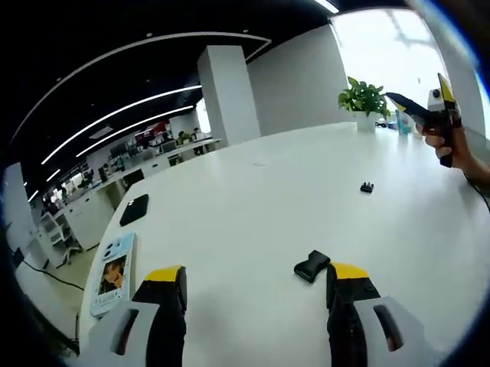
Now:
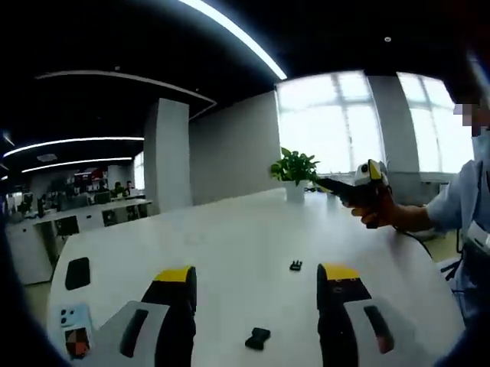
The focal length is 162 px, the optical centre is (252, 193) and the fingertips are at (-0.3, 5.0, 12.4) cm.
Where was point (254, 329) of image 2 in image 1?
[312, 252]
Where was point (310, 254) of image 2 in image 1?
[381, 182]
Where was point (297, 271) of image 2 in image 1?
[368, 193]
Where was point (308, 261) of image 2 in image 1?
[379, 188]
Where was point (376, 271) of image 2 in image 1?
[444, 218]
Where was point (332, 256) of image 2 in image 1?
[401, 193]
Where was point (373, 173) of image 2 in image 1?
[446, 94]
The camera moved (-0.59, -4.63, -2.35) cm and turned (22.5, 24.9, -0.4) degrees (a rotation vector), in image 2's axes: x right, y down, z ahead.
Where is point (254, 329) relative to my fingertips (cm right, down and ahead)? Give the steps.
Same point in image 1: (312, 252)
Lens distortion: too large to triangulate
Depth ≈ 13.7 cm
Right of the camera ≈ 0.2 cm
Down from the camera ≈ 15.7 cm
From the fingertips = (right, down, depth) - fingertips = (0.2, 15.7, 13.7) - (-0.3, 5.0, 12.4) = (0.5, 10.7, 1.3) cm
If I closed now, would that point be between the fingertips? no
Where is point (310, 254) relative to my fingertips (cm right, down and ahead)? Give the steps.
Same point in image 1: (381, 182)
Lens distortion: too large to triangulate
Depth ≈ 31.7 cm
Right of the camera ≈ 12.4 cm
Down from the camera ≈ 13.4 cm
From the fingertips = (right, down, depth) - fingertips = (12.4, 13.4, 31.7) - (-0.3, 5.0, 12.4) = (12.7, 8.4, 19.3) cm
If I closed now, would that point be between the fingertips? no
